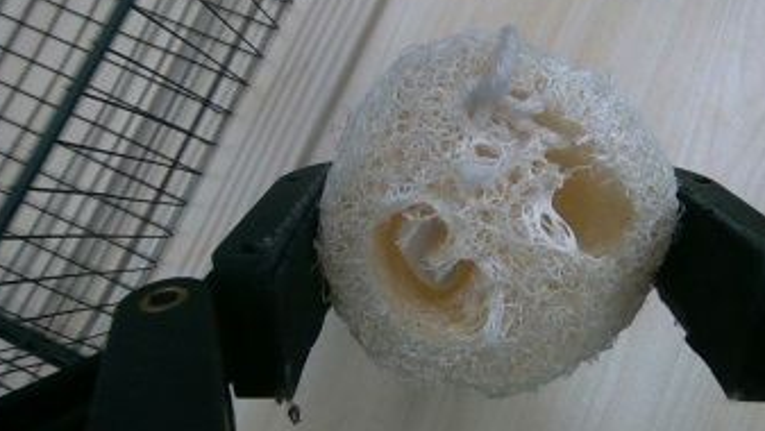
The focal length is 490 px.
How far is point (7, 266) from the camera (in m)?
0.193
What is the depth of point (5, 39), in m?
0.207
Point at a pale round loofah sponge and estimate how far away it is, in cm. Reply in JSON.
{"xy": [498, 205], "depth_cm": 6.8}
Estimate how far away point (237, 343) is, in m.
0.068
